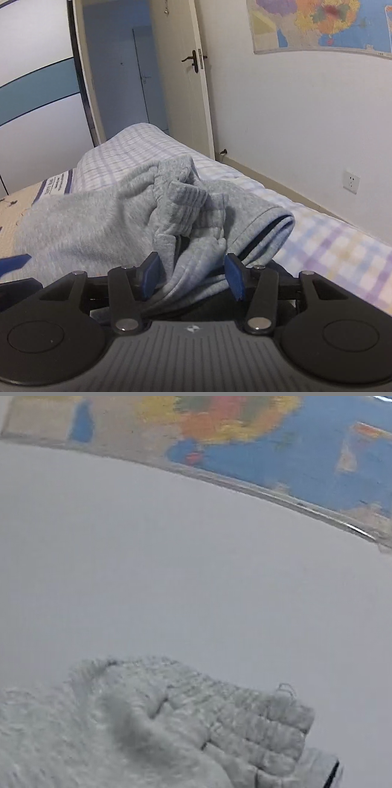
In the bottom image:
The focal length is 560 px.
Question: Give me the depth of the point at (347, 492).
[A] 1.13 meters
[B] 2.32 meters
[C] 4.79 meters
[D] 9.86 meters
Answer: [A]

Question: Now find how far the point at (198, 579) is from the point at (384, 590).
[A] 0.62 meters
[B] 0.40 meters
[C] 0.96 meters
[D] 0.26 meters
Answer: [B]

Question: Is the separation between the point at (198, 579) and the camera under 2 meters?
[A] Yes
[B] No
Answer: [A]

